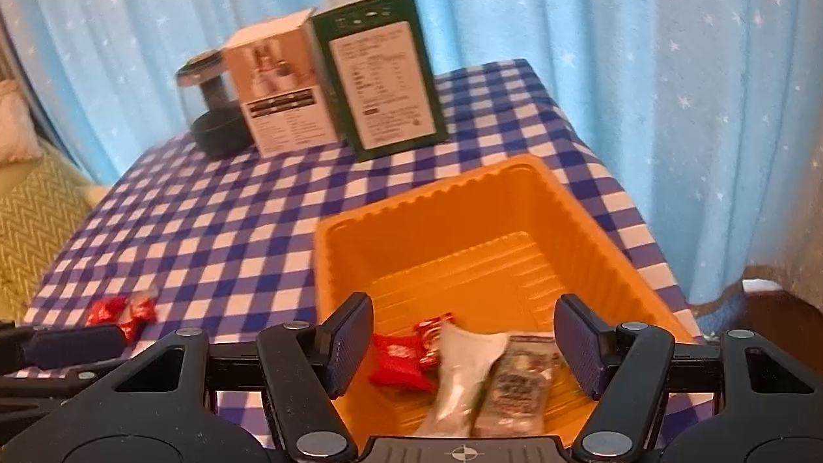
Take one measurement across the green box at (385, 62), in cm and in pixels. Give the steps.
Physical size ≈ 12.6 cm
Endpoints: (325, 78), (426, 52)
Apparent size = √((426 - 325)² + (78 - 52)²) = 104 px
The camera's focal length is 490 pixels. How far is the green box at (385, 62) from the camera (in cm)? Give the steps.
Distance from the camera = focal length × physical size / apparent size = 490 × 12.6 / 104 = 59.4 cm
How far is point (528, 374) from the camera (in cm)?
30.8
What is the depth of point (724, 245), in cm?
100.6
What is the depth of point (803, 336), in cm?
102.5
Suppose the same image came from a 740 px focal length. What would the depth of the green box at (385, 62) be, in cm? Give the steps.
Distance from the camera = focal length × physical size / apparent size = 740 × 12.6 / 104 = 89.7 cm
